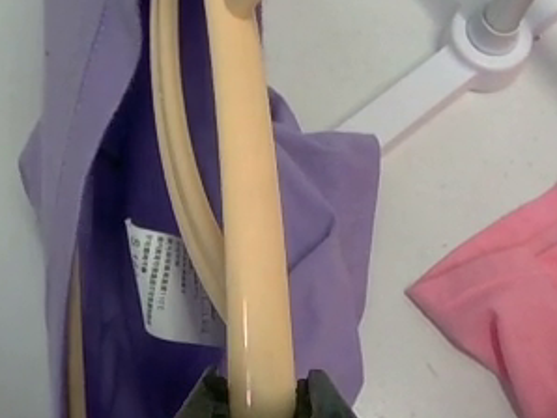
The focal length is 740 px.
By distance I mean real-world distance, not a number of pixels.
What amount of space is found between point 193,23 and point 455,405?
33.5 centimetres

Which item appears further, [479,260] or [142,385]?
[479,260]

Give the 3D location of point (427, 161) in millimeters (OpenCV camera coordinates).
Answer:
(98, -31, 493)

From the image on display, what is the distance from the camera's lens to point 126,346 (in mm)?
200

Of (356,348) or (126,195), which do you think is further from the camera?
(356,348)

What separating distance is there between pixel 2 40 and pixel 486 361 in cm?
38.3

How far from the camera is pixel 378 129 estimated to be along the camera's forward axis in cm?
48.4

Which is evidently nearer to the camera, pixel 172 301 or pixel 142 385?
pixel 172 301

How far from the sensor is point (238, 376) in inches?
4.79

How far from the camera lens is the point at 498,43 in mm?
486

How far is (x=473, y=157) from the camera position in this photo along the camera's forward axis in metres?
0.50

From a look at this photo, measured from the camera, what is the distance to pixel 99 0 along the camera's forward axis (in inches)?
7.03

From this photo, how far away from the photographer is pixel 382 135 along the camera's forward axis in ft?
1.58

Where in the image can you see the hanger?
(245,247)

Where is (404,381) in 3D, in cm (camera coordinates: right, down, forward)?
(7.6, 10.5, 44.0)

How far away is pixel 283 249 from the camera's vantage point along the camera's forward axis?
0.438 feet

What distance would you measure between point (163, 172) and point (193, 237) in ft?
0.09

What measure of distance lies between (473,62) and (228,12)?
1.224 feet
